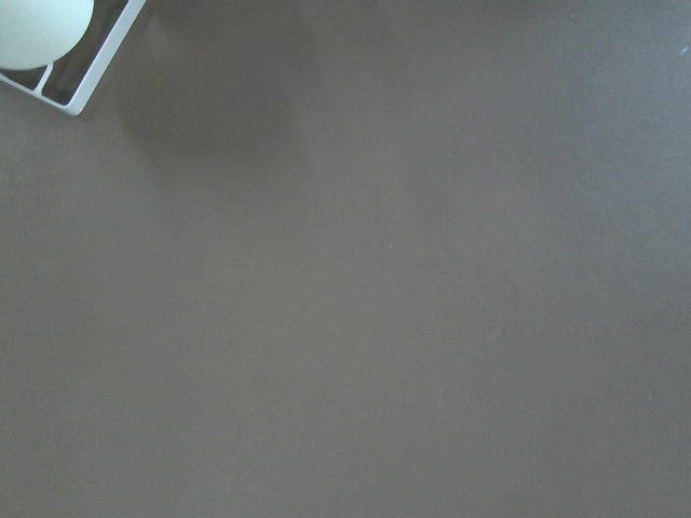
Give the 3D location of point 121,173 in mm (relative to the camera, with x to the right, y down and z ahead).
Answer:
(-142, -56, 317)

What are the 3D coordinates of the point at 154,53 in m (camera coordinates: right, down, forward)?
(-0.121, -0.132, 0.318)

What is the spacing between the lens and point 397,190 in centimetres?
31.9

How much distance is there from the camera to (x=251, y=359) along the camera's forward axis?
30.9 centimetres

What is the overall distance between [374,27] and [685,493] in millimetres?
352

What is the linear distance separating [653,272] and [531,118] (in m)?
0.124

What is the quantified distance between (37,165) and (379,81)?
223mm

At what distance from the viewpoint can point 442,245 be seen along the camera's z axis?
0.317 m

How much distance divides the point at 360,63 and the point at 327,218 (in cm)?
10.3

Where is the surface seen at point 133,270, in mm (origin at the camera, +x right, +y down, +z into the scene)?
(-132, 5, 312)

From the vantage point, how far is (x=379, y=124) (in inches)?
12.64

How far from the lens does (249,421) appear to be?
30.7 centimetres

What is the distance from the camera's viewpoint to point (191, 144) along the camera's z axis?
0.318 meters

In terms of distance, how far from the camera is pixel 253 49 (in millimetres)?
321

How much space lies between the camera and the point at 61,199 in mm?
315

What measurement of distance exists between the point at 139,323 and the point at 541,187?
0.874ft

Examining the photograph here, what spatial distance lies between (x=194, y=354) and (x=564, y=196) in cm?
25.2

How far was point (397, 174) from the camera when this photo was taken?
319 mm
